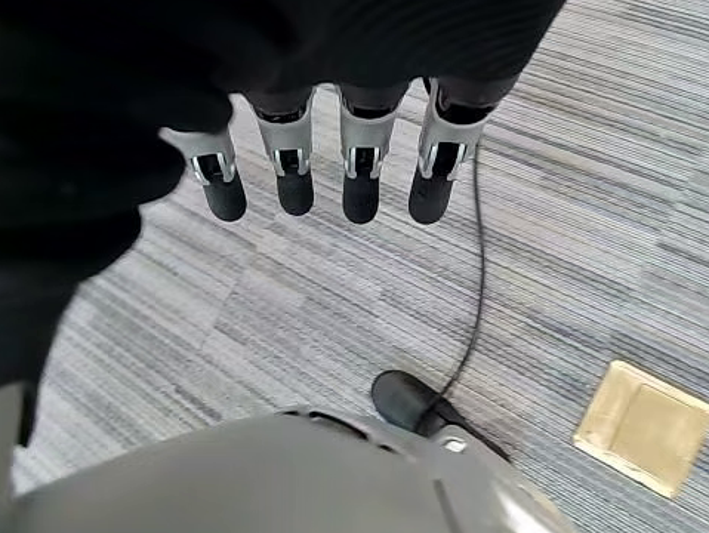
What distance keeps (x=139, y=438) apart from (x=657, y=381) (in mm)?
649

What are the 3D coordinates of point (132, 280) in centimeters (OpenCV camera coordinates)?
(-33.0, 2.1, 67.1)

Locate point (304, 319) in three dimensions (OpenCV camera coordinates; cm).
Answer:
(-6.7, 7.0, 61.1)

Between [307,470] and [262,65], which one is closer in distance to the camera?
[262,65]

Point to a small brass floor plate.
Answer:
(644, 425)

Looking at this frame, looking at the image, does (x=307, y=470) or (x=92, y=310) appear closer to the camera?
(x=307, y=470)

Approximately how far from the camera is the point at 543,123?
0.612 metres

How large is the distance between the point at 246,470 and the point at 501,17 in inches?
4.60

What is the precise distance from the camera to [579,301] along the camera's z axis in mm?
569

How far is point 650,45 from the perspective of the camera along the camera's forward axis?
24.05 inches

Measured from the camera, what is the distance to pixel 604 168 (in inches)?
23.30

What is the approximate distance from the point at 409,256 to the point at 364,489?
46.9cm

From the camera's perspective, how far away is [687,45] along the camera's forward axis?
1.980ft

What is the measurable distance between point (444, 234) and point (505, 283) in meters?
0.096

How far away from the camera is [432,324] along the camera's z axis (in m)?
0.591

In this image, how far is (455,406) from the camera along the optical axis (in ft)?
1.871

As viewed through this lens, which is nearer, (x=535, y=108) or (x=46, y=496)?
(x=46, y=496)

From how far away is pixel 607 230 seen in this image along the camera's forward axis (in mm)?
578
